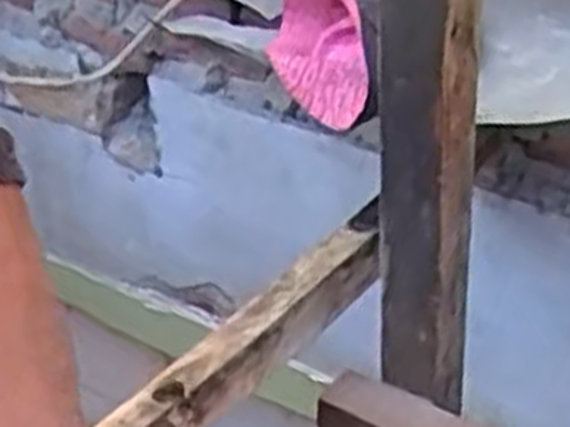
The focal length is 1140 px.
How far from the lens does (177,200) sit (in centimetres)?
168.3

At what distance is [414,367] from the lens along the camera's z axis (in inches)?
41.77

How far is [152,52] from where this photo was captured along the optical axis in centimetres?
159.5

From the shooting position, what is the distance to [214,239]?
166.1 cm

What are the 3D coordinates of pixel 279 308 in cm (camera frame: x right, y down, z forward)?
(-0.5, 8.8, 105.8)

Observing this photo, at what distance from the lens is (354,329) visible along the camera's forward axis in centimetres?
160.0

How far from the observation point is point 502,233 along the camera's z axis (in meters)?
1.336

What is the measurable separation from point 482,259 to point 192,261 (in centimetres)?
50.3

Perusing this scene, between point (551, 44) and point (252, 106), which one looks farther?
point (252, 106)

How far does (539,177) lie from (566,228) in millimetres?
67

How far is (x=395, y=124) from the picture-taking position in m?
0.916

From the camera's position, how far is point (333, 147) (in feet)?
4.778

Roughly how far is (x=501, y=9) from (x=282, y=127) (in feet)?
1.516

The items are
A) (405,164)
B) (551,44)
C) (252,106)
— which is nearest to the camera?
(405,164)

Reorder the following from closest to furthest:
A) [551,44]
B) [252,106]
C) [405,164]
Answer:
[405,164] < [551,44] < [252,106]

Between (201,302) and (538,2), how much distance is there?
0.835 metres

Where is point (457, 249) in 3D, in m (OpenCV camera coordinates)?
(0.149, 0.031, 0.983)

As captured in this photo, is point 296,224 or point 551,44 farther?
point 296,224

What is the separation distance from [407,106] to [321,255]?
0.268 metres

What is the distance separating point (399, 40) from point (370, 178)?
612 millimetres

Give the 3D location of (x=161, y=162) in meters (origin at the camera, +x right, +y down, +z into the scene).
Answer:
(-0.181, -0.075, 1.672)

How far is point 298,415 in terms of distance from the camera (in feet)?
5.587
